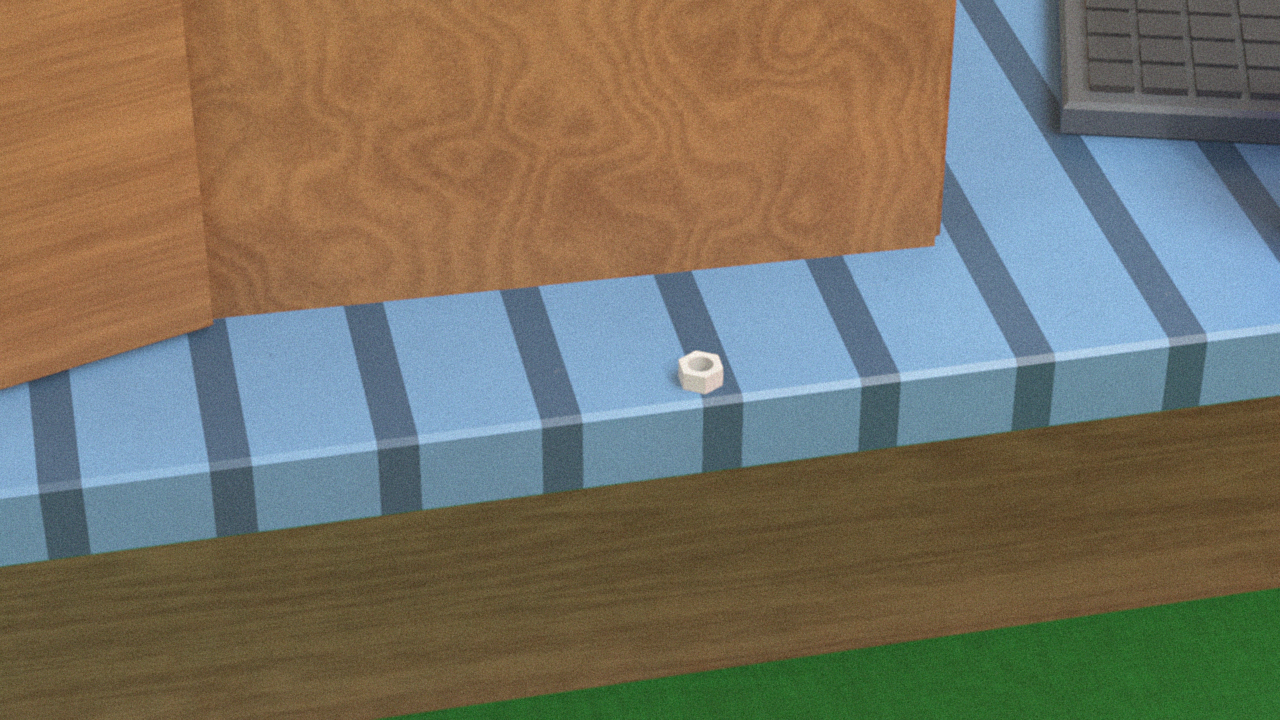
At what distance from the camera does the point at (122, 40) appear?
91.6 cm
Depth estimate for the nut at (700, 372), please.
96.2 cm
For this image, is the camera closer to the point at (1223, 597) or not, when compared with the point at (196, 321)? Answer yes or no.
no
If I'm looking through this camera, how far away is the point at (797, 228)?
101.8 cm
